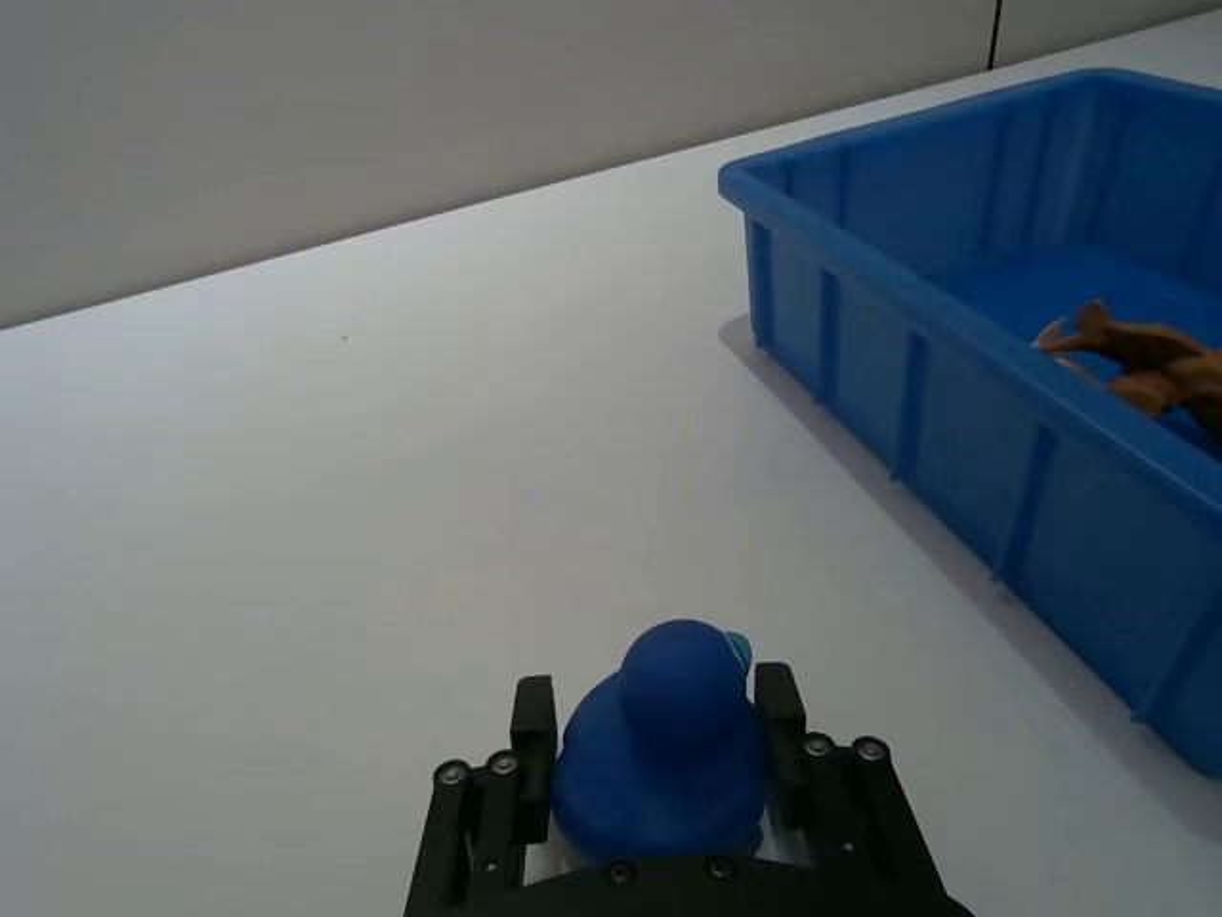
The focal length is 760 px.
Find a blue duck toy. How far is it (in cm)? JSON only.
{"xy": [659, 767], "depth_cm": 15.2}
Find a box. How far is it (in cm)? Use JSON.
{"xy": [898, 144], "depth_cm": 28.0}
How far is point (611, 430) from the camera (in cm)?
27.2
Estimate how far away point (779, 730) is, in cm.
15.6
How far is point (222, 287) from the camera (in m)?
0.40
